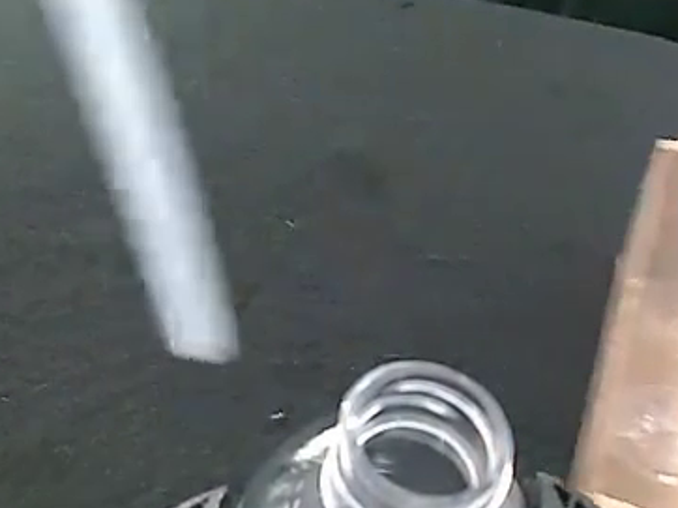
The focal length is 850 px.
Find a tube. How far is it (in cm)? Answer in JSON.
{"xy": [135, 145], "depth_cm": 32.7}
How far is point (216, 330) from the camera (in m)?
0.272
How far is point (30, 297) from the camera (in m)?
0.280
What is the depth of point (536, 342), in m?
0.271
